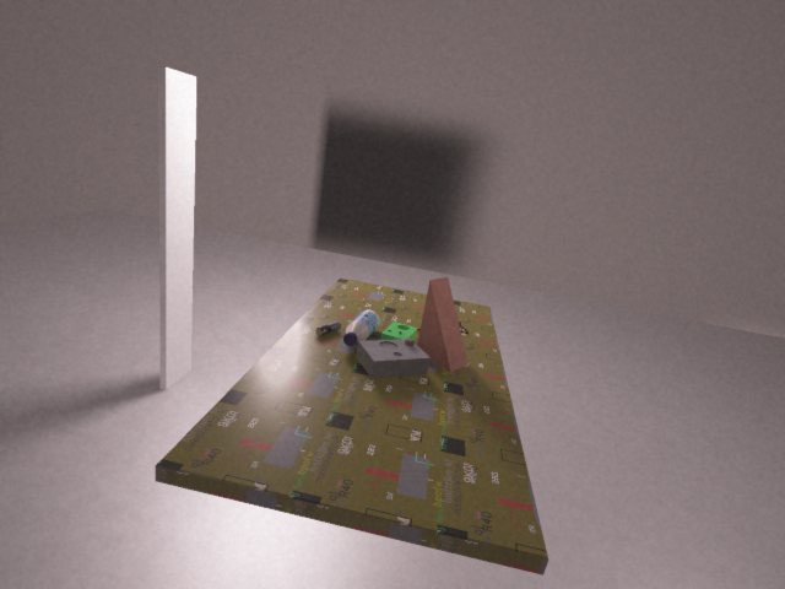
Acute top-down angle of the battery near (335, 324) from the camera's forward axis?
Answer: 30°.
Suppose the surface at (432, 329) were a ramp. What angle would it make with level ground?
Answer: 90°.
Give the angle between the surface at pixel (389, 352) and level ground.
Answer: 3°.
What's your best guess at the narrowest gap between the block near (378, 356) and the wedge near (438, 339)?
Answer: 0.02 m.
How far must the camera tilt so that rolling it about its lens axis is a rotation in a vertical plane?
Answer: 18°.
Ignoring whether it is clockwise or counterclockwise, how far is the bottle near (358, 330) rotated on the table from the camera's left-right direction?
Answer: 74°.
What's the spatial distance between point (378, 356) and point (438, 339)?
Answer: 0.16 m.
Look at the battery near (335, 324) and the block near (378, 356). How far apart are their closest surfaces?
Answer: 0.12 m.
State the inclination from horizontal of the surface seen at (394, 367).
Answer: 90°.
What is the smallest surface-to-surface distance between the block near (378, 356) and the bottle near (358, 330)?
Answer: 0.02 m.
